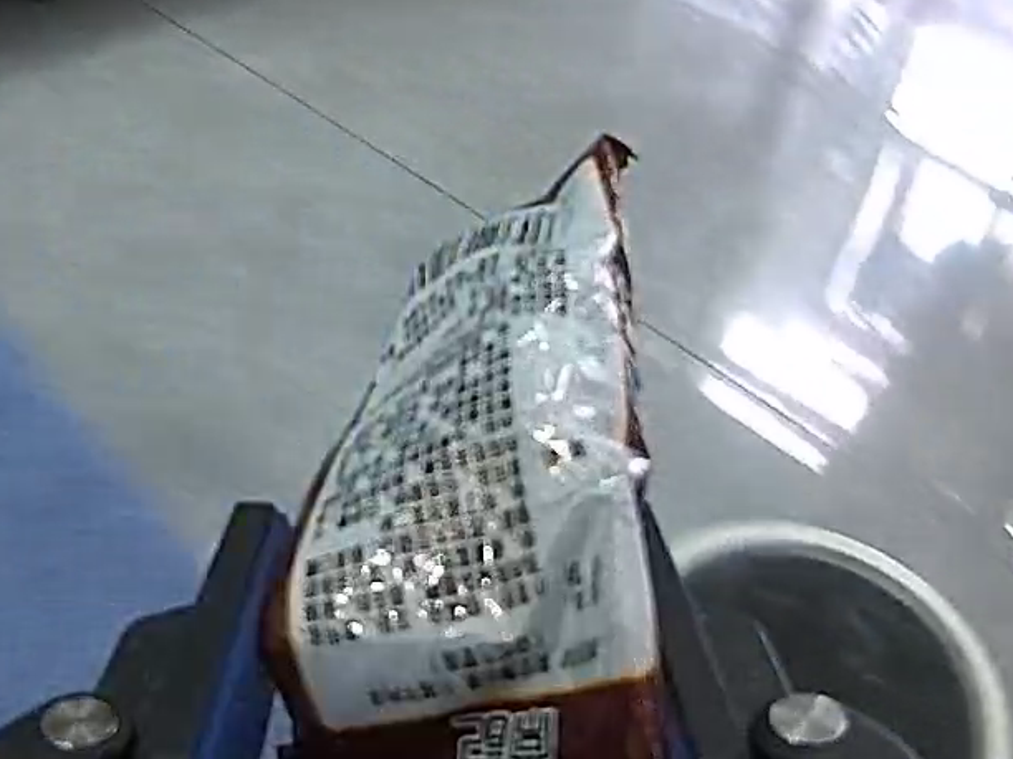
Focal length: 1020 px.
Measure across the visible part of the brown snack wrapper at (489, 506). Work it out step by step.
Real size: about 3.8 cm
Edges: (303, 518), (640, 498)
Size in the image = sqrt((640 - 303)^2 + (518 - 498)^2) = 338 px
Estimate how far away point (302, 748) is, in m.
0.100
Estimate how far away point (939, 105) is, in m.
1.704
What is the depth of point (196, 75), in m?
1.394
